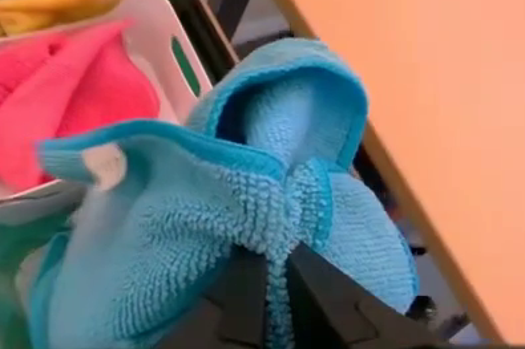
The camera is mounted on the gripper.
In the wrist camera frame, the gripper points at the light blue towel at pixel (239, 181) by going up.
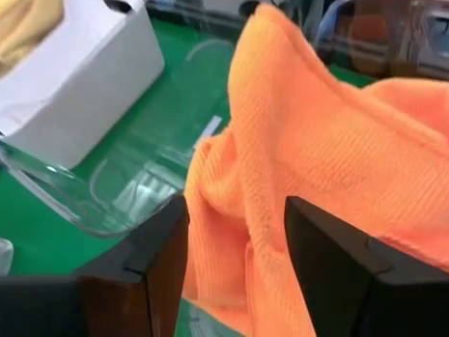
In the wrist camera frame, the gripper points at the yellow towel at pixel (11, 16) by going up.
